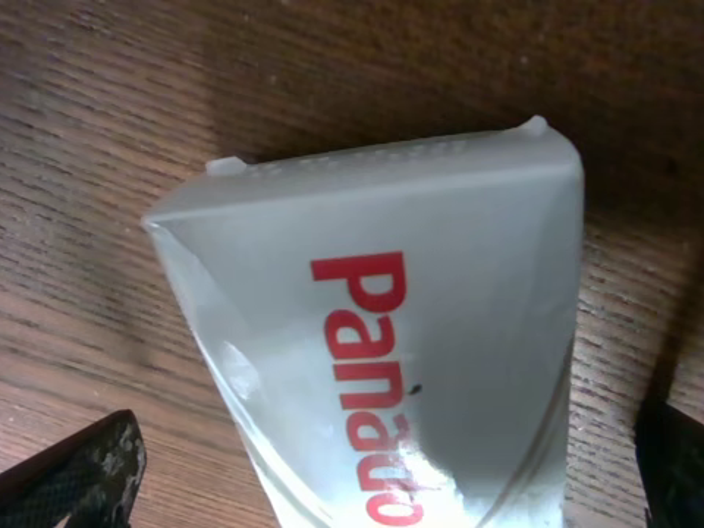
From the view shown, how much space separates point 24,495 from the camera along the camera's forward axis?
6.5 cm

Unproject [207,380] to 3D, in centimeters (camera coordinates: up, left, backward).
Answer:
(-2.6, 3.2, -10.7)

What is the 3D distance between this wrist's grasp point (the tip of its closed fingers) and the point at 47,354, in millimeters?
76

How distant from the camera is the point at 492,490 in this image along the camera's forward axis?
6.8 centimetres

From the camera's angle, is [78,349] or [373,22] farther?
[78,349]

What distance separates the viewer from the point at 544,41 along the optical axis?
2.63 inches

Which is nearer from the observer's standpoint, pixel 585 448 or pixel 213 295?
pixel 213 295

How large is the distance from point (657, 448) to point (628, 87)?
60mm

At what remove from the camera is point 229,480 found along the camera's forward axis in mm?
121

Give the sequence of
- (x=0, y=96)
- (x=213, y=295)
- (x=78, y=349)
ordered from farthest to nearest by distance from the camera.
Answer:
(x=78, y=349), (x=0, y=96), (x=213, y=295)

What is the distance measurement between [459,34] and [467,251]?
0.035m

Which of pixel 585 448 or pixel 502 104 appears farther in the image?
pixel 585 448

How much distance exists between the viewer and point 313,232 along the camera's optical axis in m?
0.055

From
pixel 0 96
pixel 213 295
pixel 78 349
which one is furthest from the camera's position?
pixel 78 349

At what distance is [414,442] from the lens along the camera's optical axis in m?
0.065

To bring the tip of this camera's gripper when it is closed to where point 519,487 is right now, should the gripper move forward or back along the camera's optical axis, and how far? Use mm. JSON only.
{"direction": "back", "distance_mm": 27}

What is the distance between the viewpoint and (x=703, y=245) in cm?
7.6

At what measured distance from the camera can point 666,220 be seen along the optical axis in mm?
75

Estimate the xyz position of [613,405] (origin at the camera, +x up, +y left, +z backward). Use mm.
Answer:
(-29, -53, -93)

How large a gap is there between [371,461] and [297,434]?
0.011 m

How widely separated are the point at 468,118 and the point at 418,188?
28mm

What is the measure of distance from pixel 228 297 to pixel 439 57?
46 millimetres

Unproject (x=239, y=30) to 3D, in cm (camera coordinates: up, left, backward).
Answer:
(3.6, 1.7, -7.3)

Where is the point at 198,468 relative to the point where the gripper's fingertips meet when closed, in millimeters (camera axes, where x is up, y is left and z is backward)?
(-17, 42, -26)

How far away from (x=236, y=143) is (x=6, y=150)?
44 millimetres

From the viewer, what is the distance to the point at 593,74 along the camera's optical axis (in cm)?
6.8

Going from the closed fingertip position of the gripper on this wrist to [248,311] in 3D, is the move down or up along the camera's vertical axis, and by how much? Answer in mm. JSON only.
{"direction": "up", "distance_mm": 28}
